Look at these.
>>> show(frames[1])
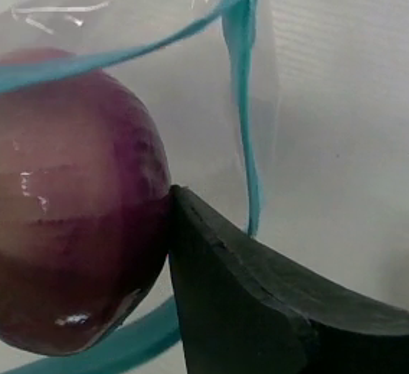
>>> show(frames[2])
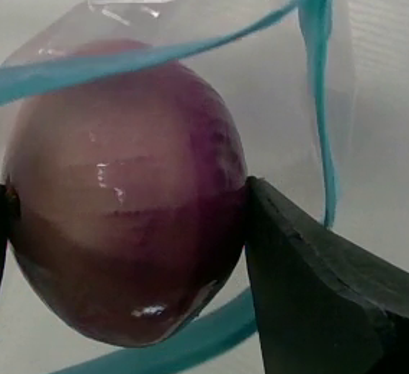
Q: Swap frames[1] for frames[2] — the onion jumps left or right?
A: right
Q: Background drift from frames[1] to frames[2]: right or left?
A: right
